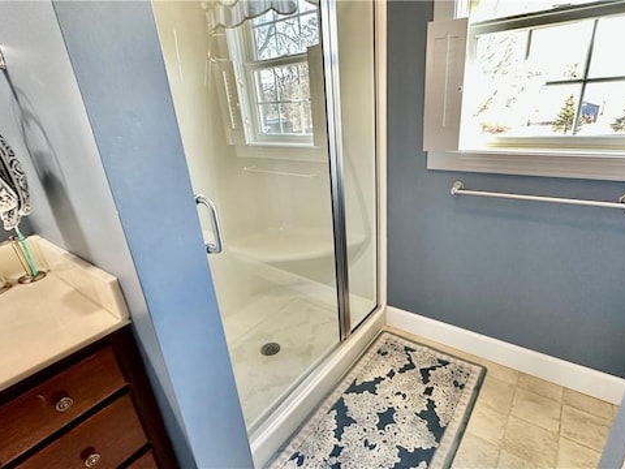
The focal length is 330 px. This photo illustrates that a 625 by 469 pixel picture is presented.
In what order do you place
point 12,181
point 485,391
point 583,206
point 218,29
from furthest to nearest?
1. point 218,29
2. point 485,391
3. point 583,206
4. point 12,181

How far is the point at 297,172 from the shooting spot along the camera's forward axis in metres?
2.08

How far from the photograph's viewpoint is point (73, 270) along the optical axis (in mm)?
975

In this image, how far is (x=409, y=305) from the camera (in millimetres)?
2011

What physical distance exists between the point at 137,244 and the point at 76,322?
33 centimetres

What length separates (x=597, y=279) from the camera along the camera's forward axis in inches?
53.1

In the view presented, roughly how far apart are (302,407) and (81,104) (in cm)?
143

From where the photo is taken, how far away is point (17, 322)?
0.88 m

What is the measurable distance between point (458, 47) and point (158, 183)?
4.35ft

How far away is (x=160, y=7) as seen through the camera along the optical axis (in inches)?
69.5

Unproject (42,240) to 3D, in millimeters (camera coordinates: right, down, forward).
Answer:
(-890, 20, 1152)

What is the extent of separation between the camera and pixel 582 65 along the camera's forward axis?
47.4 inches

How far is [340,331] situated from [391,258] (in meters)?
0.53

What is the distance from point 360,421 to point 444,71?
1615mm

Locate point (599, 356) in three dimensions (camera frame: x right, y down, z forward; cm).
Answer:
(131, 56, 144)

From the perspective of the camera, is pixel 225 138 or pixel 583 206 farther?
pixel 225 138

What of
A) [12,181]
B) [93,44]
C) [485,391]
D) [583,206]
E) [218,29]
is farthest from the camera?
[218,29]

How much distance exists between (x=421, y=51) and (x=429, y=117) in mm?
297

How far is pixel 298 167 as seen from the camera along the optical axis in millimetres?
2057

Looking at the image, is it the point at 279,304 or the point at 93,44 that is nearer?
the point at 93,44

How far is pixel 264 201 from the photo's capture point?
2294 millimetres

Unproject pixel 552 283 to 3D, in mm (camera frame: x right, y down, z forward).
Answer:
(1112, 226, 1469)

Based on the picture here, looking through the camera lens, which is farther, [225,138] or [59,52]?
[225,138]
